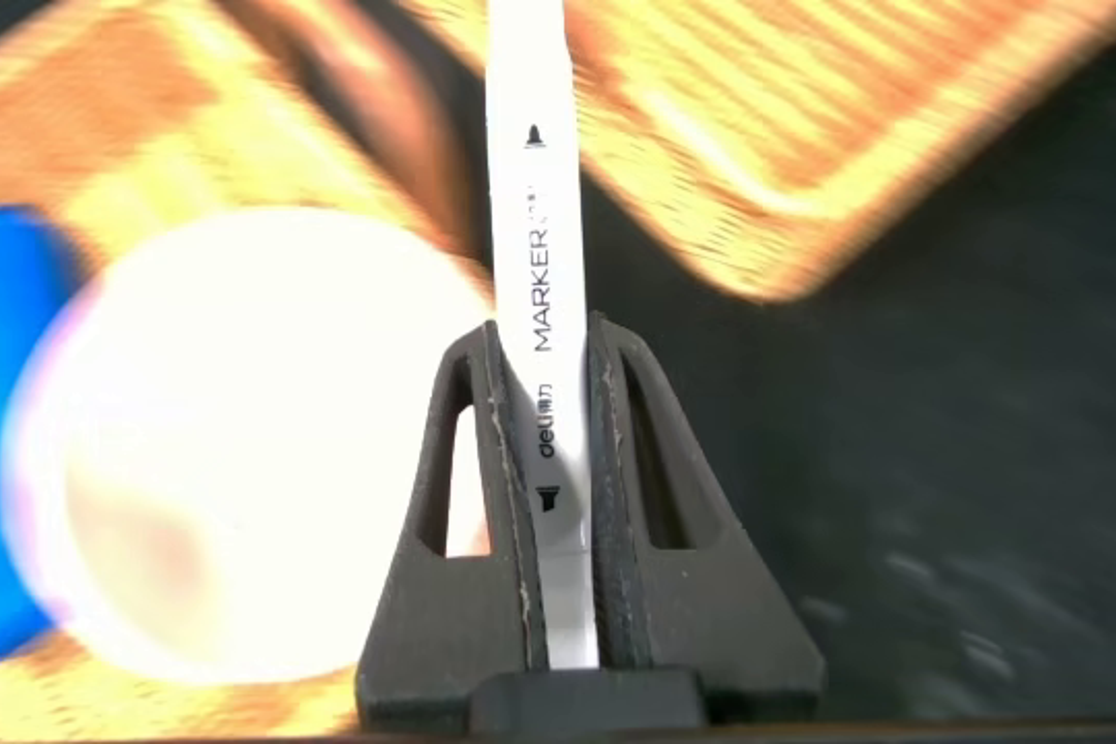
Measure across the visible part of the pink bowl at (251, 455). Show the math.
Physical span ≈ 15.1 cm
Opposite edges: (133, 670), (305, 209)
Apparent span = √((305 - 133)² + (670 - 209)²) = 492 px
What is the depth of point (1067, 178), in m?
0.291
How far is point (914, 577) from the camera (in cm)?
24.5
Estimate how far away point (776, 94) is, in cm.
31.8
